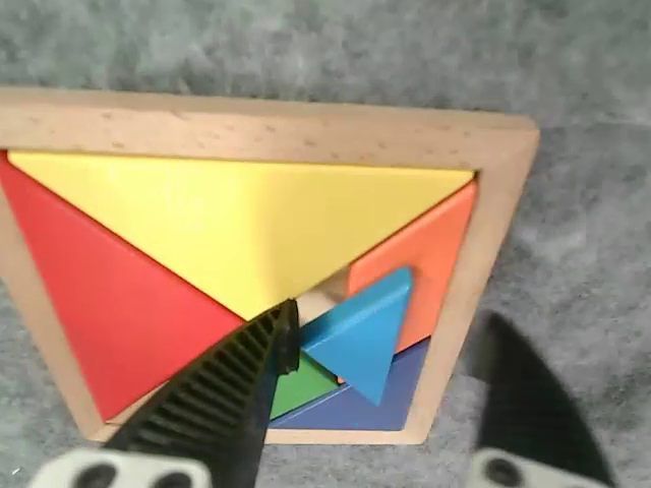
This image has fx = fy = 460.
### What's the z-distance of the spot at 184,49 from the camera?
[A] 0.090 m [B] 0.136 m
[A]

### The spot at 518,199 from the spot at 265,93, distance?
[A] 0.019 m [B] 0.108 m [C] 0.033 m [D] 0.060 m
[D]

### Where along the depth axis is the spot at 131,398, counting from the camera?
[A] 0.068 m [B] 0.143 m
[B]

### Compute the depth of the spot at 339,90 in camera coordinates.
[A] 0.096 m [B] 0.057 m [C] 0.272 m [D] 0.162 m
[A]

### From this vantage point, how far off is the spot at 352,177?
[A] 0.161 m [B] 0.267 m [C] 0.098 m
[C]

### Let me know whether the spot at 87,232 is farther from the camera than 0.04 m.
[A] No [B] Yes
[B]

### How far from the camera would you say the spot at 518,199 is?
[A] 0.104 m [B] 0.151 m [C] 0.221 m
[A]

### Say the depth of the spot at 265,93.
[A] 0.021 m [B] 0.035 m [C] 0.096 m [D] 0.058 m
[C]

